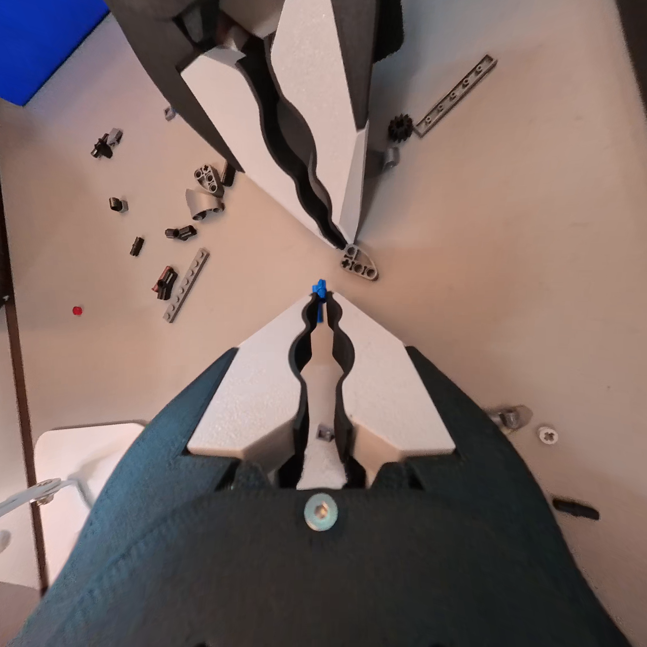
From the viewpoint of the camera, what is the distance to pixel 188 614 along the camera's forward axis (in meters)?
0.038

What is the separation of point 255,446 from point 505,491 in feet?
0.178

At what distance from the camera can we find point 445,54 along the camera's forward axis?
151 millimetres

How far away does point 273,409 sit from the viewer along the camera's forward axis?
0.073 metres

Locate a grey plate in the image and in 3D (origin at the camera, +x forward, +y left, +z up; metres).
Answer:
(187, 285), at (0.207, 0.103, 0.029)

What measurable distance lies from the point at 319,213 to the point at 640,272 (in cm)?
15.4

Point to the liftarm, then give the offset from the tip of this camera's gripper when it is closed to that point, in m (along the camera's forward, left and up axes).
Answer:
(360, 264), offset (0.010, -0.022, 0.020)

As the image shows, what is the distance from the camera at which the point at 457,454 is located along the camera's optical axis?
0.205 ft

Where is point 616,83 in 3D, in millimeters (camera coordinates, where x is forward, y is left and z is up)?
(127, -137, 112)

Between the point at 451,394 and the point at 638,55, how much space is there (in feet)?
0.597

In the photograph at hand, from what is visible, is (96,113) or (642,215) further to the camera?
(96,113)

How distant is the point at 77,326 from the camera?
0.832ft

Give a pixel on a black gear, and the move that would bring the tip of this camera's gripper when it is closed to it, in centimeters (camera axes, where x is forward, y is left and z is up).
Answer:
[399, 127], offset (0.5, -4.3, 9.7)

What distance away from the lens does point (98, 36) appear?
241 millimetres

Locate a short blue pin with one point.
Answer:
(319, 287)

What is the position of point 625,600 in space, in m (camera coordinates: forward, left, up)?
(0.127, -0.141, -0.129)

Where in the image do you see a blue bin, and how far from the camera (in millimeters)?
(42, 42), 237 millimeters

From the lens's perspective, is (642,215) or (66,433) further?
(66,433)

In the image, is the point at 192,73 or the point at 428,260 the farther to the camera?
the point at 428,260

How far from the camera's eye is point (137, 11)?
9.4 centimetres

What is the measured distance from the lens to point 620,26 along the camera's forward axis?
126 mm

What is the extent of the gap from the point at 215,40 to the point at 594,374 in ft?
0.721
